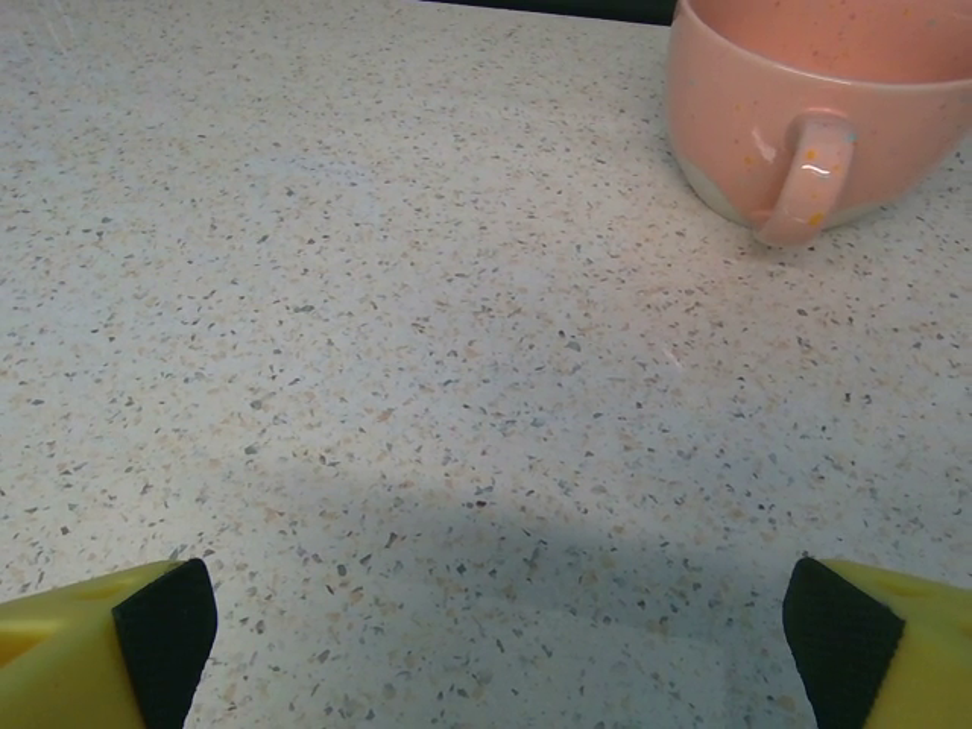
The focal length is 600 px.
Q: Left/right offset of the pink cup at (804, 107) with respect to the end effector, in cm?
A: right by 9.7 centimeters
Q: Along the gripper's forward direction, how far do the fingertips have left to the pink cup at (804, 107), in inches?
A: approximately 5.3 inches
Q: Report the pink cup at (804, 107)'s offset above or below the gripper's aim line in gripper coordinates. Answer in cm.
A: up by 6.5 centimeters
